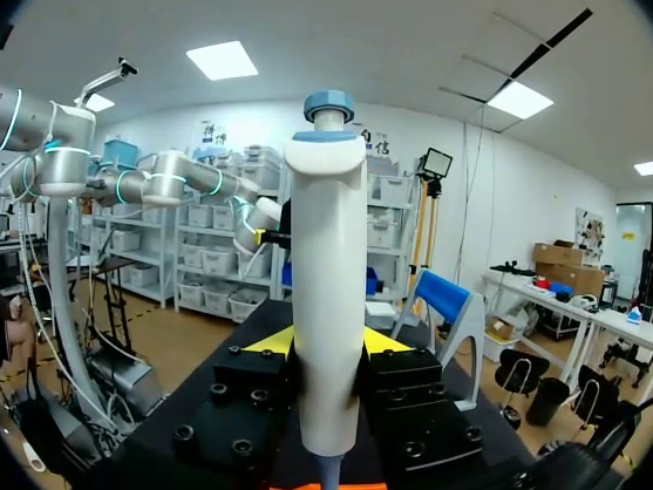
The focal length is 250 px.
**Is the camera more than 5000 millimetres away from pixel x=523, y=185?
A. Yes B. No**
B. No

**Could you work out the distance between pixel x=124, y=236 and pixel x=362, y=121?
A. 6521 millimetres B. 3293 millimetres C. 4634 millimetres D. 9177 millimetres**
B. 3293 millimetres

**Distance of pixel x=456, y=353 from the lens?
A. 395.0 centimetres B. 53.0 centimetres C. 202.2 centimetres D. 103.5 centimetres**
C. 202.2 centimetres

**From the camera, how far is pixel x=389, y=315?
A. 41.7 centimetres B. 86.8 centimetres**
B. 86.8 centimetres

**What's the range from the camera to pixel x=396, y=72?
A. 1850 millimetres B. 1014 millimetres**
A. 1850 millimetres

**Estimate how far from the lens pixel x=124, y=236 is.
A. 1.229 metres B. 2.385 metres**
B. 2.385 metres

